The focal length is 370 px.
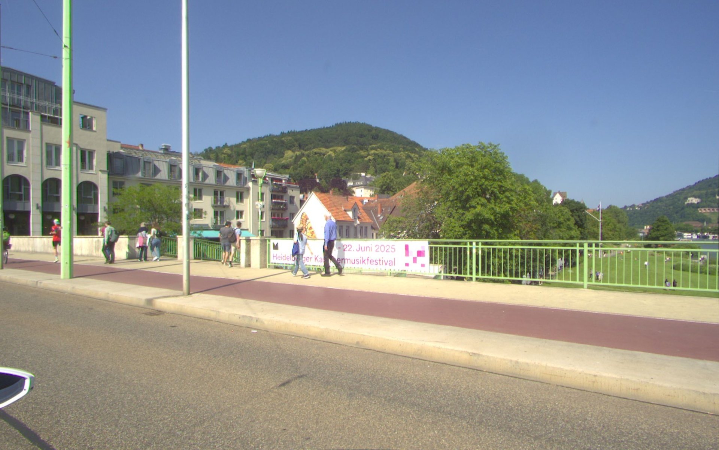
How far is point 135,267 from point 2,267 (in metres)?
5.49

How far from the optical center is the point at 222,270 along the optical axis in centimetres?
1282

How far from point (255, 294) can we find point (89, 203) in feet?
137

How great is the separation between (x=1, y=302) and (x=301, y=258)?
6.90 metres

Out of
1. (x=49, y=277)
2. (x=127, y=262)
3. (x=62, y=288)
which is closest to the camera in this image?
(x=62, y=288)

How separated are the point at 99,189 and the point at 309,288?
42378 millimetres

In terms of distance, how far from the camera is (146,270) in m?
12.9

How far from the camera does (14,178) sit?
34.9 m

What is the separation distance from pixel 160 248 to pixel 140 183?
2735cm

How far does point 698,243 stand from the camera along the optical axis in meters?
7.14

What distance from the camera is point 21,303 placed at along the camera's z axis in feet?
26.6

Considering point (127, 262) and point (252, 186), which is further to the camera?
point (252, 186)

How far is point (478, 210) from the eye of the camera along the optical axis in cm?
2687

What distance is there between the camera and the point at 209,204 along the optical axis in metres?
50.9

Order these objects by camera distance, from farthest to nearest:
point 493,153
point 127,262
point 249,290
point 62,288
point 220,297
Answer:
point 493,153 > point 127,262 > point 62,288 > point 249,290 > point 220,297

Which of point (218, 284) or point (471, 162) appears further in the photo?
point (471, 162)

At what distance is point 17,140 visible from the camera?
35069mm

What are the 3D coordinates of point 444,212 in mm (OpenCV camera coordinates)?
(6790, -1542, 29653)

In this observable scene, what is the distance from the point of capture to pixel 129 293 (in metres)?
8.39

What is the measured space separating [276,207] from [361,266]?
162 ft

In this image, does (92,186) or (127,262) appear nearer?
(127,262)

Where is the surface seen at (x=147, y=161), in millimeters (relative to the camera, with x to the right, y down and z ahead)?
(-26156, -8330, 45327)

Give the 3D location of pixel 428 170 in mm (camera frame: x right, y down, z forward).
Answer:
(6414, -5491, 34482)
